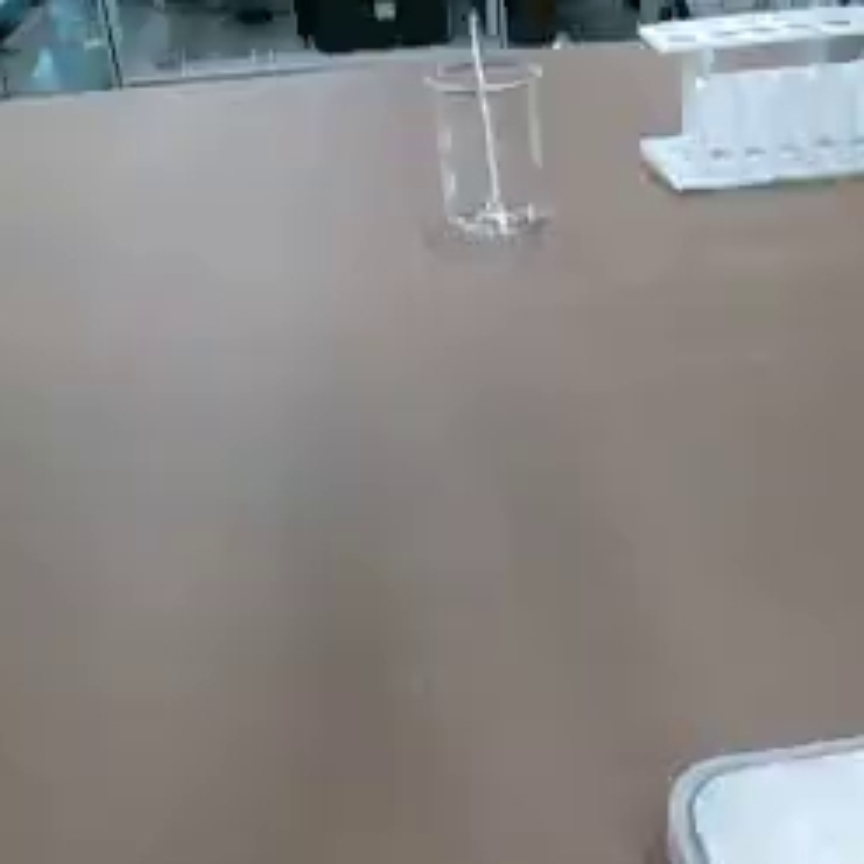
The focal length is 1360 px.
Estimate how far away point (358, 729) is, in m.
0.484
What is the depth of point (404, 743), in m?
0.478
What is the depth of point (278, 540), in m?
0.594
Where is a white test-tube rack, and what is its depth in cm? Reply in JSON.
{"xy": [760, 124], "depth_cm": 97.8}
